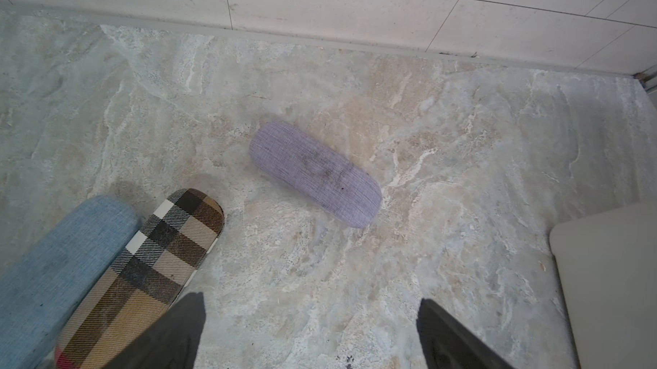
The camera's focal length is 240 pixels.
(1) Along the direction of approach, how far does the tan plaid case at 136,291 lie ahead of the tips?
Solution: Around 7.0 cm.
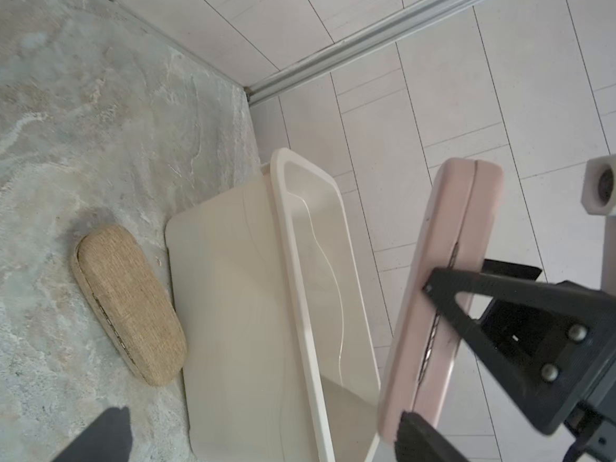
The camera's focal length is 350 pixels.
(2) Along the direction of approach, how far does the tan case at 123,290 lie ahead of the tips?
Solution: Around 19.7 cm.
